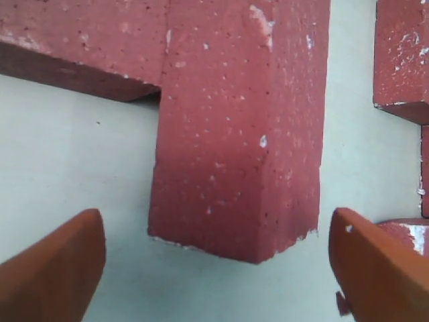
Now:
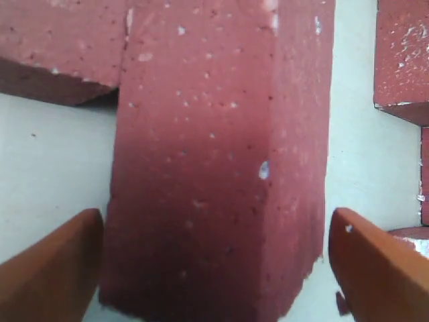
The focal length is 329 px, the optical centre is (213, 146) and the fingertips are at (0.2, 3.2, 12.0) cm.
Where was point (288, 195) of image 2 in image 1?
[282, 165]
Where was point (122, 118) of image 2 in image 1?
[163, 107]
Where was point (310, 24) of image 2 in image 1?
[301, 41]
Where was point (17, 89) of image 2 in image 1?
[90, 89]
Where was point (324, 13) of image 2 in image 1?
[316, 32]
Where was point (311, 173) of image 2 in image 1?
[304, 157]
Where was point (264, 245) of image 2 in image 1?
[263, 191]
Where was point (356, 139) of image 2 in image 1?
[357, 135]
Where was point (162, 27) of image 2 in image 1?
[192, 43]
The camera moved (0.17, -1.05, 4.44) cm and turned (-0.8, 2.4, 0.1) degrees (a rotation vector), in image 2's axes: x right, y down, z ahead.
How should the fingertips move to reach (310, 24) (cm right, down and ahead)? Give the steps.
Match in image 1: (301, 41)
Lens distortion: small
With the camera's turn undone = (301, 41) rotated by (0.8, -2.4, -0.1) degrees = (287, 37)
Parallax in x = 287 − 310 = -23 px
Pixels from centre = 287 − 213 = 74 px
Depth = (focal length × move right − pixels from centre × move ahead) / parallax = (329 × 0.17 − 74 × 4.44) / (-23) = (55.93 − 328.56) / (-23) = -272.63 / (-23) = 11.9 cm
Right of the camera = (x − centre x) × depth / focal length = (310 − 213) × 11.9 / 329 = 3.5 cm
Down from the camera = (y − centre y) × depth / focal length = (24 − 146) × 11.9 / 329 = -4.4 cm
Offset = (right, down, depth) − fingertips = (3.5, -4.4, 11.9) − (0.2, 3.2, 12.0) = (3.3, -7.6, -0.1) cm
Between the fingers? no
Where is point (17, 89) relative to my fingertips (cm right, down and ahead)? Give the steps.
Match in image 1: (90, 89)
Lens distortion: small
With the camera's turn undone = (90, 89) rotated by (0.8, -2.4, -0.1) degrees = (74, 83)
Parallax in x = 74 − 17 = 57 px
Pixels from centre = 74 − 213 = -139 px
Depth = (focal length × move right − pixels from centre × move ahead) / parallax = (329 × 0.17 − (-139) × 4.44) / 57 = (55.93 − (-617.16)) / 57 = 673.09 / 57 = 11.8 cm
Right of the camera = (x − centre x) × depth / focal length = (17 − 213) × 11.8 / 329 = -7.0 cm
Down from the camera = (y − centre y) × depth / focal length = (89 − 146) × 11.8 / 329 = -2.0 cm
Offset = (right, down, depth) − fingertips = (-7.0, -2.0, 11.8) − (0.2, 3.2, 12.0) = (-7.2, -5.2, -0.2) cm
Between the fingers? no
